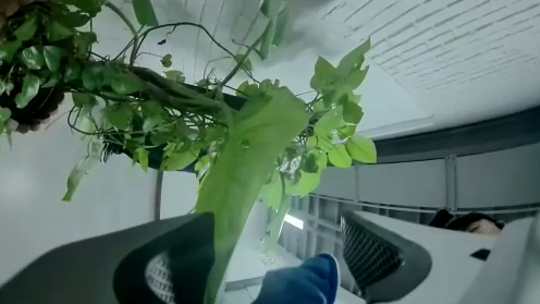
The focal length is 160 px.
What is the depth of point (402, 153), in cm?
203.5
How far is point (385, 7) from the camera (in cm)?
42.2
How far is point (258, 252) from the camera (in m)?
3.238
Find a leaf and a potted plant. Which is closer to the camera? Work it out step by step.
Leaf: at (361, 147), depth ≈ 66.9 cm
Potted plant: at (199, 126), depth ≈ 46.6 cm
Compare the depths: 46.6 < 66.9
Closer: potted plant
